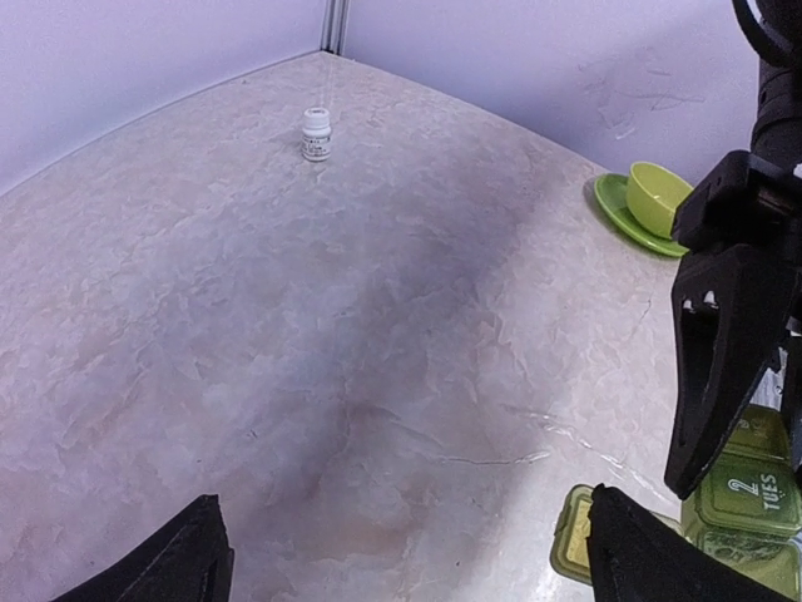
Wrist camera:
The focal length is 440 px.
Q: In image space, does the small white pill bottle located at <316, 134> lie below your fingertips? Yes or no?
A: no
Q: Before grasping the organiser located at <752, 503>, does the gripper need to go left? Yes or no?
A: no
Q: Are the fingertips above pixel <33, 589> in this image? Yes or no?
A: yes
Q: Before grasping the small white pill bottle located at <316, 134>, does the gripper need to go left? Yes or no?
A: yes
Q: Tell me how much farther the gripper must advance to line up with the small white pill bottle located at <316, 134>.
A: approximately 15.1 inches
